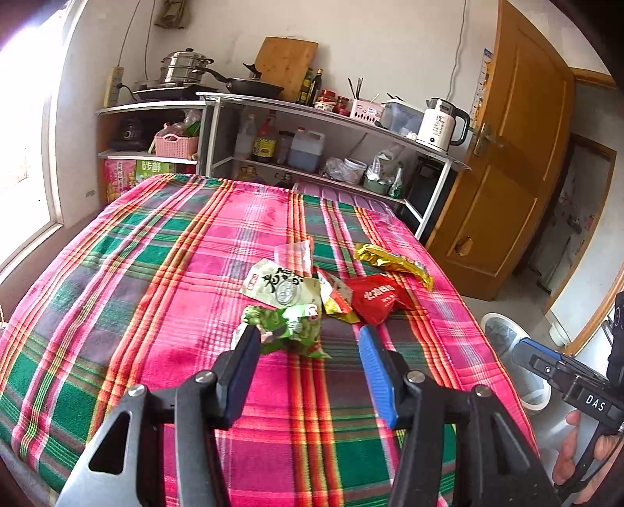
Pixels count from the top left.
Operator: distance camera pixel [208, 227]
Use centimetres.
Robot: around 31.7 centimetres
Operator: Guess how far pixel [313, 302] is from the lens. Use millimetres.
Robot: around 236 millimetres
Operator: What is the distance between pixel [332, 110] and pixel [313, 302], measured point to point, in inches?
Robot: around 45.1 inches
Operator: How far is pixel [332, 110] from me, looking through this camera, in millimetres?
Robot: around 1018 millimetres
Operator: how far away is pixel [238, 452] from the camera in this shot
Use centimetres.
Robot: around 11.4 centimetres
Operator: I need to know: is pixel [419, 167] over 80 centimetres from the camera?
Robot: yes
